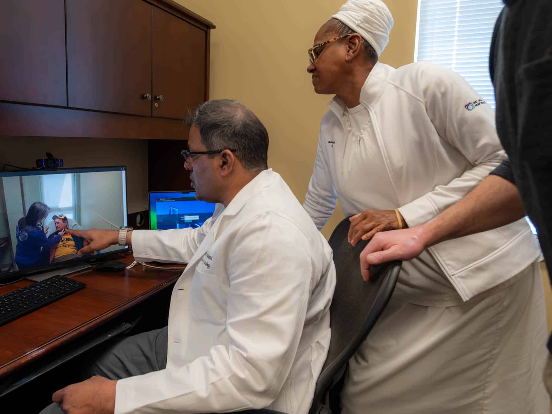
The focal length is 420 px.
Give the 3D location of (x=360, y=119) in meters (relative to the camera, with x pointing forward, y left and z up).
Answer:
(1.47, -0.30, 0.31)

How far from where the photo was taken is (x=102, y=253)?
5.95 ft

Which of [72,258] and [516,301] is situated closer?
[516,301]

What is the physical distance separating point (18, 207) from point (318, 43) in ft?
4.08

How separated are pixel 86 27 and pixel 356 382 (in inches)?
60.8

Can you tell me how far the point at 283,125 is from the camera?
239 cm

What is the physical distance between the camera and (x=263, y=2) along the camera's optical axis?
2326 mm

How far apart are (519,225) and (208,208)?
142 centimetres

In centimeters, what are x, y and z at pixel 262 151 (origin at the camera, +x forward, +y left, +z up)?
(134, 4, 18)

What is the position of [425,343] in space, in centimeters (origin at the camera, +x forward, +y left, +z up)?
(125, -45, -41)

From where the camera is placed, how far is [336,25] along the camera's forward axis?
1.48 meters

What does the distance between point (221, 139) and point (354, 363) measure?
32.0 inches

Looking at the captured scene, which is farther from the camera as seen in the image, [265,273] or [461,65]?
[461,65]

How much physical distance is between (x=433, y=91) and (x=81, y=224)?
4.75ft

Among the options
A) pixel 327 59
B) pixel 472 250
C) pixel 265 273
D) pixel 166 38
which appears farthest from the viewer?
pixel 166 38

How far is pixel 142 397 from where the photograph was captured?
96 centimetres

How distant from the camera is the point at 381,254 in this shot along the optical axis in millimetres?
896

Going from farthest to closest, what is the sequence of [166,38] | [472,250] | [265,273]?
[166,38], [472,250], [265,273]

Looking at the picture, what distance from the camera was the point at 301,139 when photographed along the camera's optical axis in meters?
2.35

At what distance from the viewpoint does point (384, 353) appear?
50.6 inches

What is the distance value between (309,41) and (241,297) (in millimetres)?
1687

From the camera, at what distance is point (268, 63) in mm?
2371
